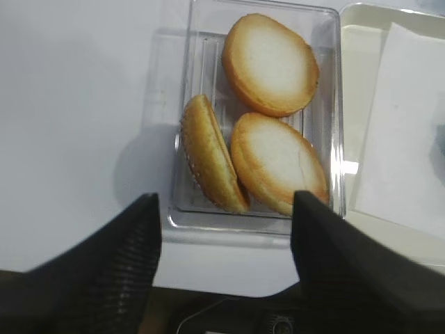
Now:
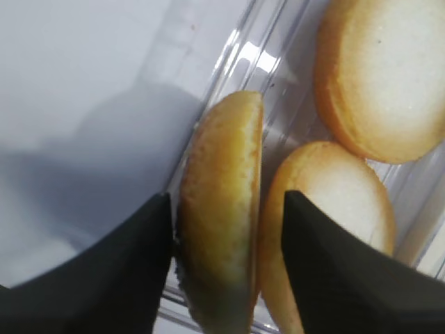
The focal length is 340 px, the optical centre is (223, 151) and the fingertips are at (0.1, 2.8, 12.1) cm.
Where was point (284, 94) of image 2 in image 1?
[224, 107]
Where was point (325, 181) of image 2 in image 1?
[257, 128]
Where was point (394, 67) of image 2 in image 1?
[265, 67]
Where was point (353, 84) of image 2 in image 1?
[247, 78]
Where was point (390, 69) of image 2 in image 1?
[263, 68]
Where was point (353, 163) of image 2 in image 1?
[270, 119]
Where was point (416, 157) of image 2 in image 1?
[302, 106]
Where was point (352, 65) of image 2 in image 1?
[242, 70]
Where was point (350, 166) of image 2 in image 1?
[268, 120]
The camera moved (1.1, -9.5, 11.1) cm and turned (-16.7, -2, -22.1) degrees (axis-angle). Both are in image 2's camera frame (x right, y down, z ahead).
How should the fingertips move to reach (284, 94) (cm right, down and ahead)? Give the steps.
In image 1: (224, 107)
Lens distortion: small
Corrected for the turn = (224, 107) rotated by (16.7, 2, 22.1) degrees = (274, 8)
Shift in y = 8 - 94 = -86 px
Pixels from centre = 8 - 151 = -143 px
Depth = (focal length × move down - pixels from centre × move ahead) / shift = (340 × (-9.5) - (-143) × 11.1) / (-86) = (-3230 - (-1587.3)) / (-86) = -1642.7 / (-86) = 19.1 cm
Right of the camera = (x - centre x) × depth / focal length = (284 - 223) × 19.1 / 340 = 3.4 cm
Down from the camera = (y - centre y) × depth / focal length = (94 - 151) × 19.1 / 340 = -3.2 cm
From the fingertips = (right, down, depth) - fingertips = (3.4, -3.2, 19.1) - (0.1, 2.8, 12.1) = (3.3, -6.0, 7.0) cm
Is that point where the fingertips would close? no
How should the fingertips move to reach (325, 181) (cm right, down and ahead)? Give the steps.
In image 1: (257, 128)
Lens distortion: small
Corrected for the turn = (257, 128) rotated by (16.7, 2, 22.1) degrees = (297, 44)
Shift in y = 44 - 181 = -137 px
Pixels from centre = 44 - 151 = -107 px
Depth = (focal length × move down - pixels from centre × move ahead) / shift = (340 × (-9.5) - (-107) × 11.1) / (-137) = (-3230 - (-1187.7)) / (-137) = -2042.3 / (-137) = 14.9 cm
Right of the camera = (x - centre x) × depth / focal length = (325 - 223) × 14.9 / 340 = 4.5 cm
Down from the camera = (y - centre y) × depth / focal length = (181 - 151) × 14.9 / 340 = 1.3 cm
From the fingertips = (right, down, depth) - fingertips = (4.5, 1.3, 14.9) - (0.1, 2.8, 12.1) = (4.4, -1.5, 2.8) cm
Is that point where the fingertips would close? no
